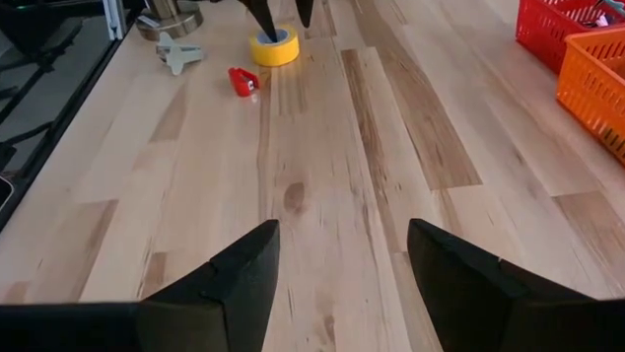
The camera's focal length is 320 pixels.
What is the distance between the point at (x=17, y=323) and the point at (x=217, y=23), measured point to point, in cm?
53.2 cm
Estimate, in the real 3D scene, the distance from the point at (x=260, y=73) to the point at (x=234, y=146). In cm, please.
12.4 cm
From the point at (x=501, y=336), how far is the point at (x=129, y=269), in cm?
25.0 cm
